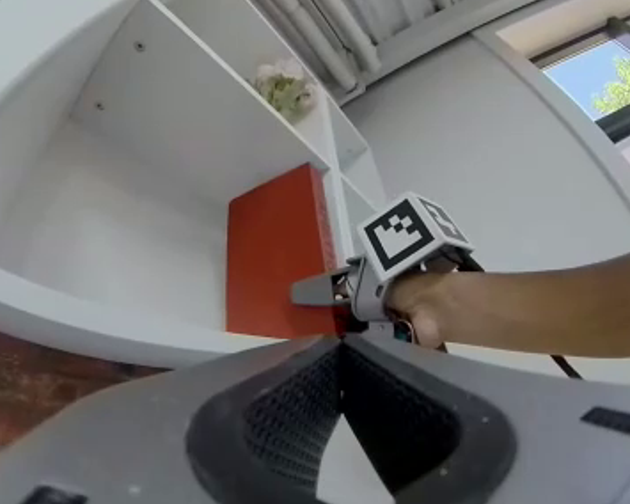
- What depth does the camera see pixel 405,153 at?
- 127.3 cm
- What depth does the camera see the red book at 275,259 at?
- 39.6 cm
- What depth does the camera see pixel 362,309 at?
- 24.3 cm
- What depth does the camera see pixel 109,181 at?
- 36.8 cm
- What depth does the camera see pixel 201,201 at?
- 51.8 cm
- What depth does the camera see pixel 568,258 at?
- 71.9 cm
